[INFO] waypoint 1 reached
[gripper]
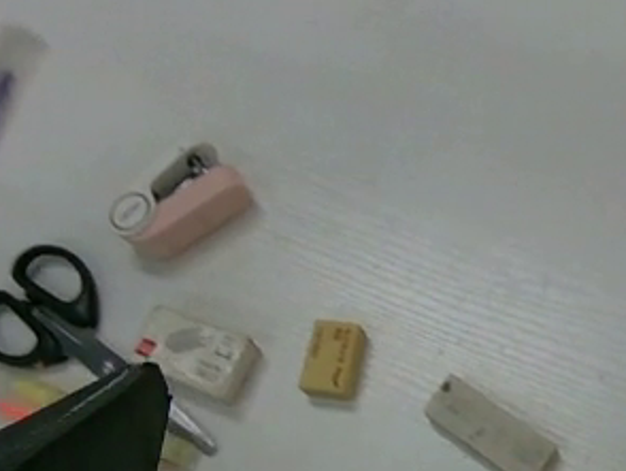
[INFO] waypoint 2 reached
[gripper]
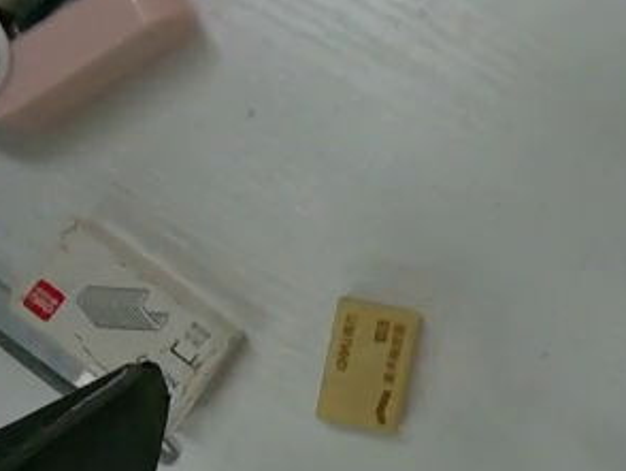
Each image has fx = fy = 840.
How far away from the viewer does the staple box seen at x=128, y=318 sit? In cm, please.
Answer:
21.5 cm
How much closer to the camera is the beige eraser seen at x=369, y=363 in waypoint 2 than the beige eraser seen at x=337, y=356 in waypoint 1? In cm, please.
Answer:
15.0 cm
